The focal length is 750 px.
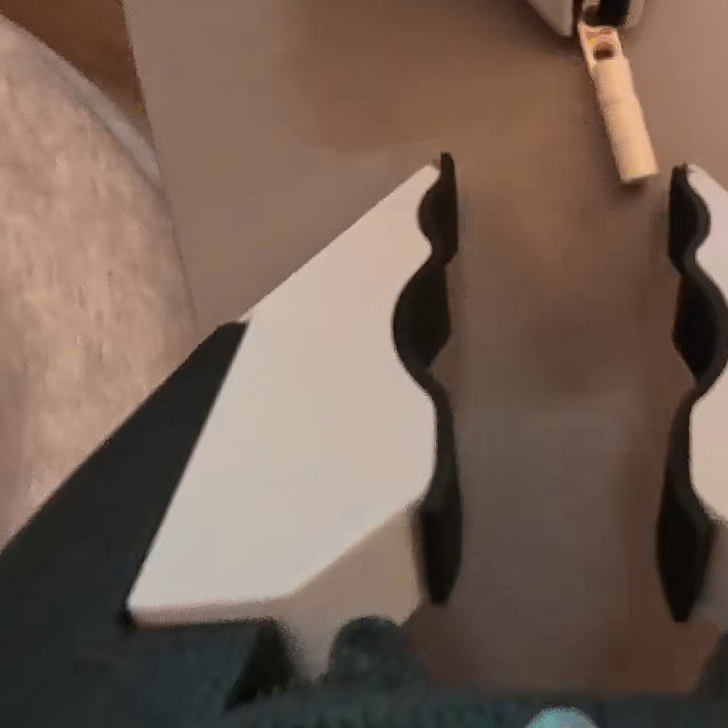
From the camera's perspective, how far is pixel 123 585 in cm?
7.6

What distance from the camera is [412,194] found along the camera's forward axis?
0.118m

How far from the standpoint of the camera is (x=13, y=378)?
0.210 m

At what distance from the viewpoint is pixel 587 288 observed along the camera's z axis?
15.4 centimetres

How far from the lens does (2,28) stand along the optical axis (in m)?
0.228

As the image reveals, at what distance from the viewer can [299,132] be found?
0.171 meters

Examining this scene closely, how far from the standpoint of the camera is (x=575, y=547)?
0.162 meters
